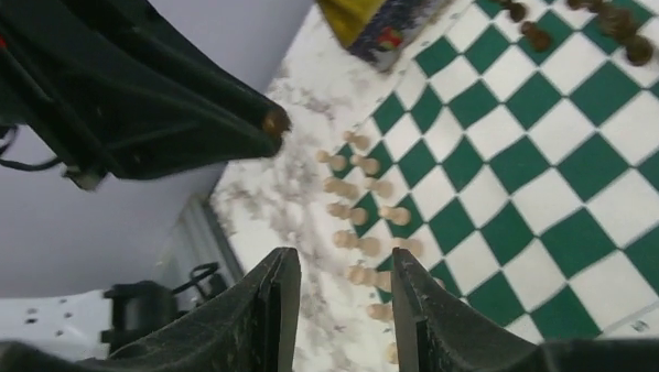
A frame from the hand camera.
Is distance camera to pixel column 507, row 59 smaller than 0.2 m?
no
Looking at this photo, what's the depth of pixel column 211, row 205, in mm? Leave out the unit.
744
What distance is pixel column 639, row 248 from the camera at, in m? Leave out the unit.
0.27
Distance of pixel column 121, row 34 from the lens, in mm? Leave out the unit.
224
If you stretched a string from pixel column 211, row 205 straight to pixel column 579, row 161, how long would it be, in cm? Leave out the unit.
56
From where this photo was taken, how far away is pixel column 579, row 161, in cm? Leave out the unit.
31
